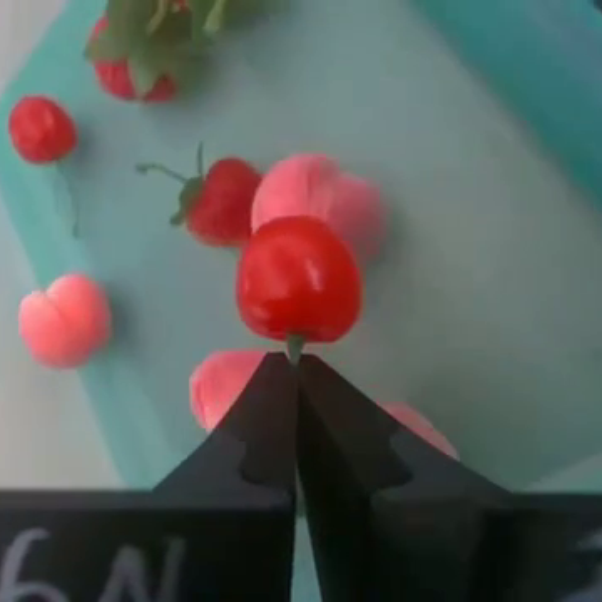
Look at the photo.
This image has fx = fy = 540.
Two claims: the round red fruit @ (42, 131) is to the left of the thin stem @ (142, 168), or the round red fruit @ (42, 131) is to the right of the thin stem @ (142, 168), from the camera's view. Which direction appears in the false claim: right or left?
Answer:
right
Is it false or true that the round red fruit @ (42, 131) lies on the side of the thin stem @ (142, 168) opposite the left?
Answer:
false
